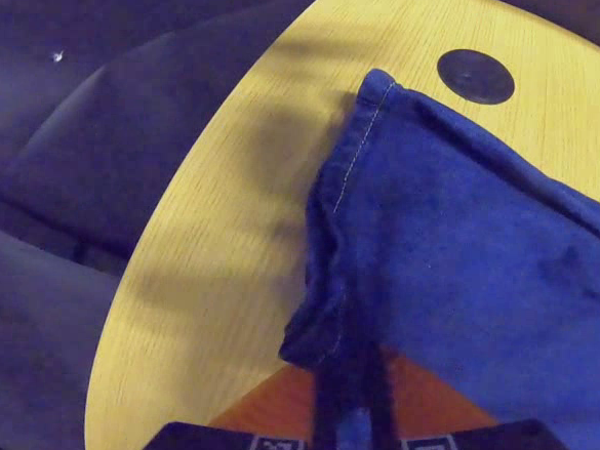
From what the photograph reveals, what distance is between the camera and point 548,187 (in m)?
0.157

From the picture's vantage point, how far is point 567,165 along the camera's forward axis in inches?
6.32

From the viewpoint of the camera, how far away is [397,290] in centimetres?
15.5

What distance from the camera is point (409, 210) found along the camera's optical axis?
16.6cm

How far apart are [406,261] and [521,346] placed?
8.5cm

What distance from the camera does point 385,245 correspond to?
6.41 inches

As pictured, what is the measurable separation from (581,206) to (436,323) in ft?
0.425

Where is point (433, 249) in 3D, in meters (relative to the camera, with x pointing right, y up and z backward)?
(0.068, -0.015, -0.159)

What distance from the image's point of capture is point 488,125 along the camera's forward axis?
0.568 feet

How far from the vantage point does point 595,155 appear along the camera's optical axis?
0.517ft

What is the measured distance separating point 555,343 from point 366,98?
0.201 m

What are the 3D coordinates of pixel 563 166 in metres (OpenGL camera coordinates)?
(0.171, 0.042, -0.161)

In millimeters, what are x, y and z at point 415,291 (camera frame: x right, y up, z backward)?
(57, -39, -153)

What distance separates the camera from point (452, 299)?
0.490ft

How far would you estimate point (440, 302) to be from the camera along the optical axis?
150mm
